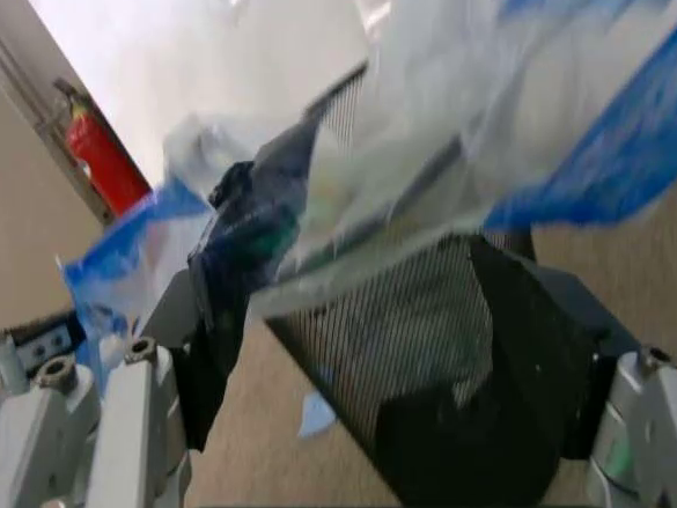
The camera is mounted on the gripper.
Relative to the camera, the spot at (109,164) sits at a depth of 87.0cm.
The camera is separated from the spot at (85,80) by 77.7cm.
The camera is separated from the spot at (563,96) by 15.9cm.
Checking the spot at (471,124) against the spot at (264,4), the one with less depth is the spot at (471,124).
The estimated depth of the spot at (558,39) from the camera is 15.6cm.
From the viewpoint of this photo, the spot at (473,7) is 16.6cm away.
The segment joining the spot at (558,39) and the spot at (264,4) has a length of 49.7cm.
